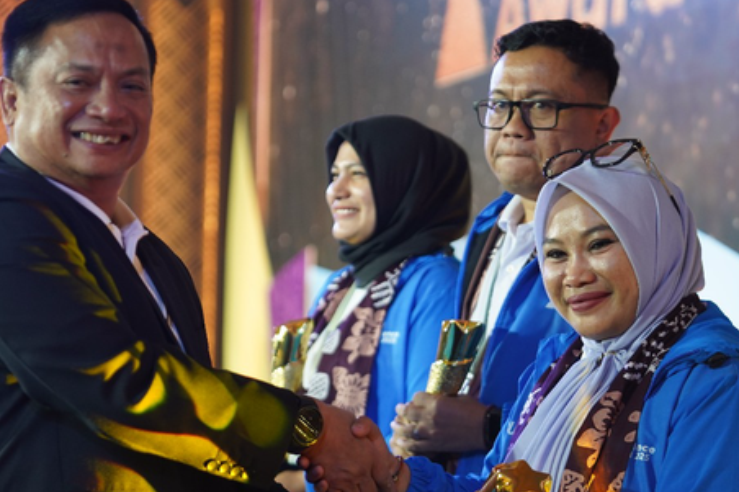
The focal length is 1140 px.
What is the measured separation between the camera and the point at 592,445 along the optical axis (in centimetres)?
160

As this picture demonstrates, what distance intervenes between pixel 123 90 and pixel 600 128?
103cm

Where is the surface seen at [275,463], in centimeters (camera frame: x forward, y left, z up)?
(168, 14, -32)

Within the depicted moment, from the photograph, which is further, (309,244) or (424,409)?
(309,244)

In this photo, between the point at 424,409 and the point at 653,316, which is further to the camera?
the point at 424,409

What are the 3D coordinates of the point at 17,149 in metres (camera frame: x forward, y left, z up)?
(1.81, 0.57, 0.16)

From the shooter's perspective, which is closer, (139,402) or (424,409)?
(139,402)

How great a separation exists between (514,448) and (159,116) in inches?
160

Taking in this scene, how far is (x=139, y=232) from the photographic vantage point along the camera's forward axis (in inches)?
73.7

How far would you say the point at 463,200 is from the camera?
2.96m

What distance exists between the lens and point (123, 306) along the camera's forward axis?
1688 mm

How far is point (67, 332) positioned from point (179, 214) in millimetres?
4024

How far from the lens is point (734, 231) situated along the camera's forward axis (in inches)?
108

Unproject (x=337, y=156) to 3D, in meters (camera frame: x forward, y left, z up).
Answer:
(2.99, 0.08, 0.24)

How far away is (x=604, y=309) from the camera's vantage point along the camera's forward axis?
5.49ft

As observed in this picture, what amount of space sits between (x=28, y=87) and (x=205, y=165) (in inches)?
150

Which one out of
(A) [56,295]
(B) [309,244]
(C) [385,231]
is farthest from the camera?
(B) [309,244]

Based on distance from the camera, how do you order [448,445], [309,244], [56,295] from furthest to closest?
[309,244] → [448,445] → [56,295]

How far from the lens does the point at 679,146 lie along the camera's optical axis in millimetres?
2948

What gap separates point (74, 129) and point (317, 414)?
594 millimetres

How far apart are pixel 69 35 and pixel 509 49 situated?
0.99 metres

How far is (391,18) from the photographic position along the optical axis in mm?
4415

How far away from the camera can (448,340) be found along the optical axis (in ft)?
7.12
